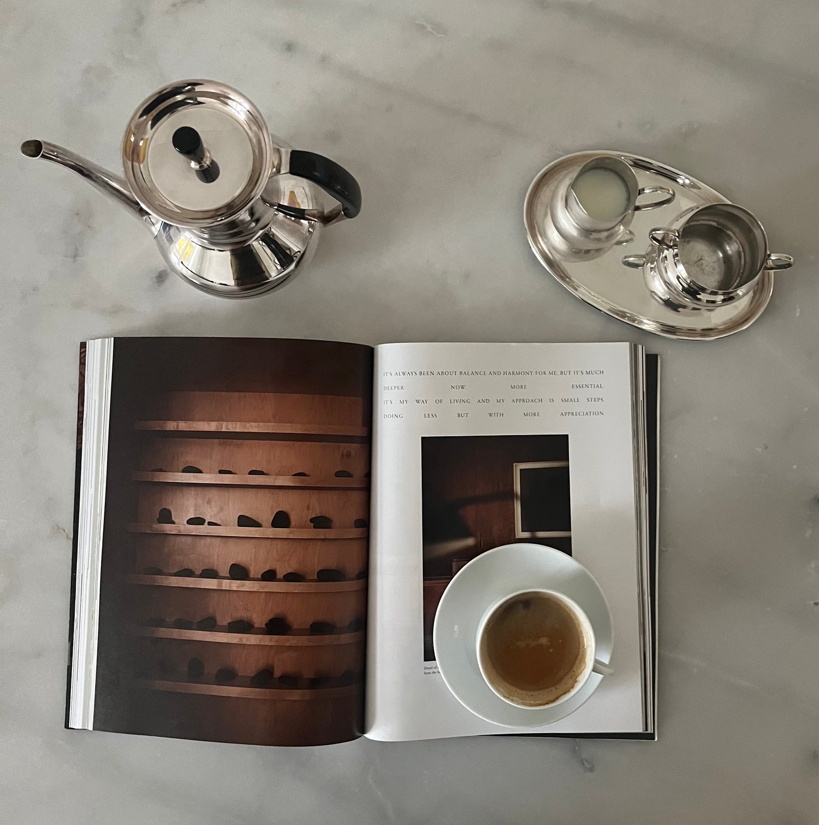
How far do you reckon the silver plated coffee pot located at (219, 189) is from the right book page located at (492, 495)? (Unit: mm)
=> 311mm
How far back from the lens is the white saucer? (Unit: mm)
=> 798mm
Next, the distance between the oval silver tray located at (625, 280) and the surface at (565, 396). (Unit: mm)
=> 106mm
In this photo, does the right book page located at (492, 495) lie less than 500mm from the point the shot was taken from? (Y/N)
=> N
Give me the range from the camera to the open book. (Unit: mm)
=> 807mm
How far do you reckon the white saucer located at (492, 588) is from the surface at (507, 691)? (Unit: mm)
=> 77mm
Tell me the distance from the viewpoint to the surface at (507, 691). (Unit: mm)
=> 778mm
